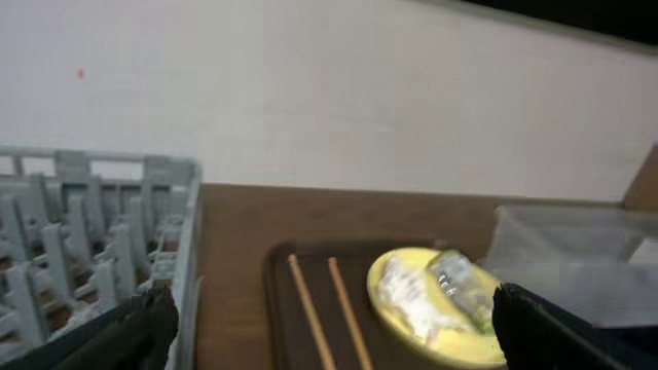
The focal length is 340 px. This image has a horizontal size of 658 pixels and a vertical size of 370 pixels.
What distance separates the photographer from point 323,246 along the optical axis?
1.542 ft

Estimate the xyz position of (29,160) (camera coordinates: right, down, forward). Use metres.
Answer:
(-0.366, -0.030, 0.400)

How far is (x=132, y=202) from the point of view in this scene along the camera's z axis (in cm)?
36.7

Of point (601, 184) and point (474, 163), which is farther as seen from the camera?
point (601, 184)

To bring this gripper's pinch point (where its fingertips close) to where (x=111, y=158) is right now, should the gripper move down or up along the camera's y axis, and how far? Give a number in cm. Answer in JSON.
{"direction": "up", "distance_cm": 6.7}

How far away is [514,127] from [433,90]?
0.222 m

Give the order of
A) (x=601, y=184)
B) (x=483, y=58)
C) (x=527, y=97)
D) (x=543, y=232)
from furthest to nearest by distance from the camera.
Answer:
1. (x=601, y=184)
2. (x=527, y=97)
3. (x=483, y=58)
4. (x=543, y=232)

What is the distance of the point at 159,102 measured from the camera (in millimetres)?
533

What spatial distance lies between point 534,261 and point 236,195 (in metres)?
0.452

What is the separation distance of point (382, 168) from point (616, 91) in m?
0.565

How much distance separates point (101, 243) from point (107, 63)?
0.279 meters

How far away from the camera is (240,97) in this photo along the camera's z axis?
559mm

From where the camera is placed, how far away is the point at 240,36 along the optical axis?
1.719 ft

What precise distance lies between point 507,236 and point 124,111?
1.948 feet

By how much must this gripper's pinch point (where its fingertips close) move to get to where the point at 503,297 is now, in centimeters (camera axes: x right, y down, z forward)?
(4.6, -0.4, -0.8)

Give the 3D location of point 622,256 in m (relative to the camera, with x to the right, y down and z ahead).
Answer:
(0.490, 0.119, 0.556)

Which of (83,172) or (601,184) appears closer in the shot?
(83,172)

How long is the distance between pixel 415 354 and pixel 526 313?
0.292m

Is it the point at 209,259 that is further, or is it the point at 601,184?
the point at 601,184

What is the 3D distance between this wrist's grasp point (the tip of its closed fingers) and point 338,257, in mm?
365

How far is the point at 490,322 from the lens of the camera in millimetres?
359

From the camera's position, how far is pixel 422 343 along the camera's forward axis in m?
0.334

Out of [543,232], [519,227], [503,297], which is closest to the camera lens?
[503,297]

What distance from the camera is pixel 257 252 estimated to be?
1.467 feet

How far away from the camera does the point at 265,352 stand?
308 mm

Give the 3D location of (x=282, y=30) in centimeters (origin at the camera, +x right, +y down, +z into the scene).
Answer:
(-7.9, -25.0, 53.4)

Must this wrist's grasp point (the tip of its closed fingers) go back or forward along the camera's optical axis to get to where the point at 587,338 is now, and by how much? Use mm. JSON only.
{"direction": "back", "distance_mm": 32}
